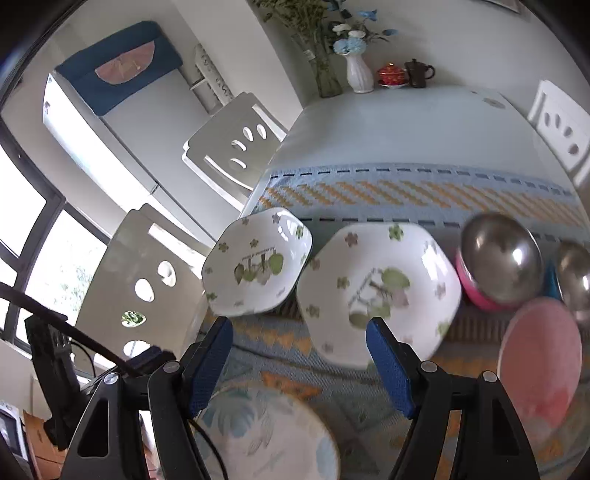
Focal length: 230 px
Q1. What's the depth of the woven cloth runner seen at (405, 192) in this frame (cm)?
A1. roughly 34.0 cm

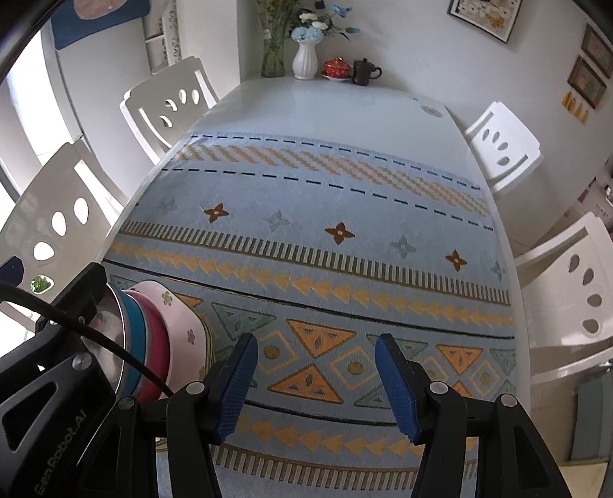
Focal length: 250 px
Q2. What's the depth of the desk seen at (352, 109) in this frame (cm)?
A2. roughly 64.7 cm

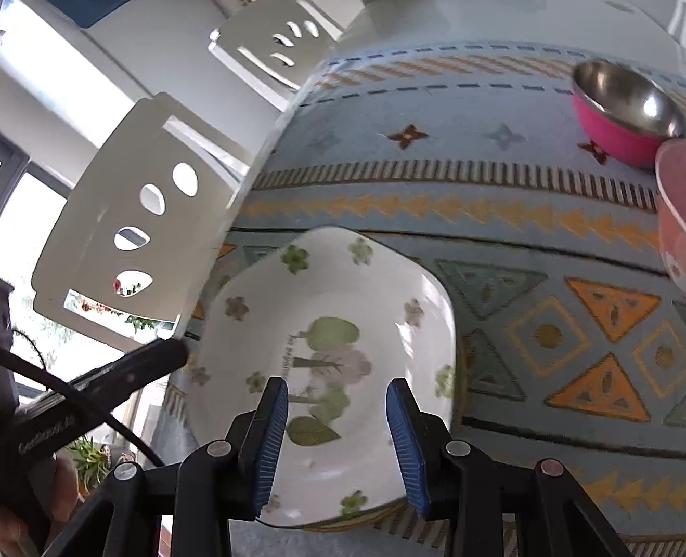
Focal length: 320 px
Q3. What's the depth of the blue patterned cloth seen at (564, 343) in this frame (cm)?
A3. roughly 17.2 cm

